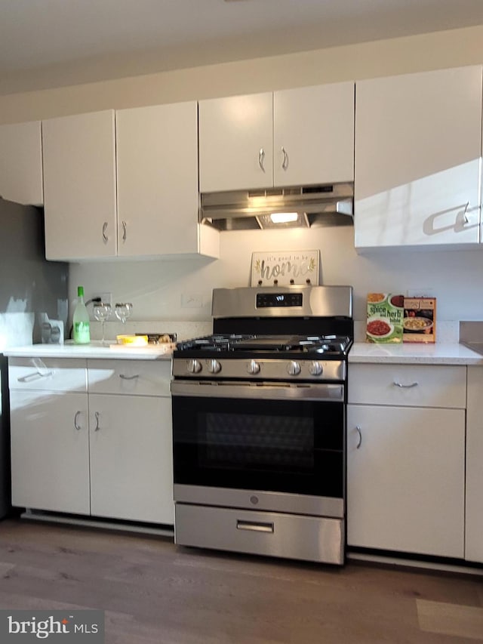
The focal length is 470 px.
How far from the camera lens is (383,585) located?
177cm

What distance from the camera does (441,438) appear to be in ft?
5.93

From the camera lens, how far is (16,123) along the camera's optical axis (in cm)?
278

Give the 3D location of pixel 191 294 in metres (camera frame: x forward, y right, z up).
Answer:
(2.68, -0.29, 0.16)

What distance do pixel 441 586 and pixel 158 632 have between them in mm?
1049

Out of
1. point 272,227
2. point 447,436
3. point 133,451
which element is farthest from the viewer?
point 272,227

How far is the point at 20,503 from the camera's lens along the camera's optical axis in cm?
231

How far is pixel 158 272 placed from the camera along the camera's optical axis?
2.74m

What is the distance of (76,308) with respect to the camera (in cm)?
268

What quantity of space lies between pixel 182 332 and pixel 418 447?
1.39m

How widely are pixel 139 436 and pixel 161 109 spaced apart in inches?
62.6

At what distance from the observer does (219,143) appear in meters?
2.26

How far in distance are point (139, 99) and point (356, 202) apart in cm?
149

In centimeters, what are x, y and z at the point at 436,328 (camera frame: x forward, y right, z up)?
(231, 96, -3)

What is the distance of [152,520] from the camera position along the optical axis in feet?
7.02

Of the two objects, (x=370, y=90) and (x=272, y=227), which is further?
(x=272, y=227)

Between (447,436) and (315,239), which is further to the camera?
(315,239)

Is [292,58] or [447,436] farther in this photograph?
[292,58]

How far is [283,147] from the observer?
2.19 m

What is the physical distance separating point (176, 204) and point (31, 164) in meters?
0.88

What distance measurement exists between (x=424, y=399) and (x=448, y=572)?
2.29 feet

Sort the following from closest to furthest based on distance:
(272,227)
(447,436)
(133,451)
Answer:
(447,436), (133,451), (272,227)

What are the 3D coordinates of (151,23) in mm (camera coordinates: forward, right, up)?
(2229, -428, 1416)
